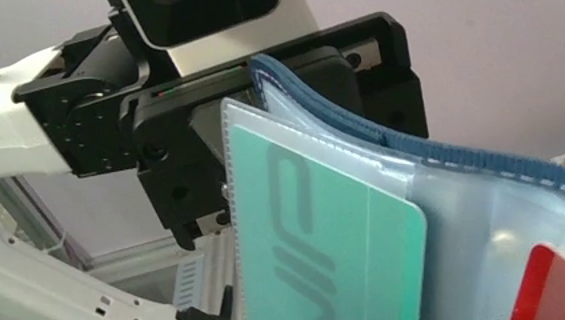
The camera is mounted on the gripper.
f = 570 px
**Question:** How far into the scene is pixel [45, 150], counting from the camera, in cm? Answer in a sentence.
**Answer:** The range from the camera to pixel [45, 150] is 30.5 cm.

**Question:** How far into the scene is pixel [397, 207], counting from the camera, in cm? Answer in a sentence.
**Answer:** The range from the camera to pixel [397, 207] is 9.0 cm.

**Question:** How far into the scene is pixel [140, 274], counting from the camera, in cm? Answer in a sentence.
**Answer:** The range from the camera to pixel [140, 274] is 79.6 cm.

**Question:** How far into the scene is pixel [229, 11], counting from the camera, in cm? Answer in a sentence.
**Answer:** The range from the camera to pixel [229, 11] is 16.4 cm.

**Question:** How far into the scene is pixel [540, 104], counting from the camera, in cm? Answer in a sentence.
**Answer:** The range from the camera to pixel [540, 104] is 70.8 cm.

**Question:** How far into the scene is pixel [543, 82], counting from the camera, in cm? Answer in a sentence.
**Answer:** The range from the camera to pixel [543, 82] is 68.9 cm.

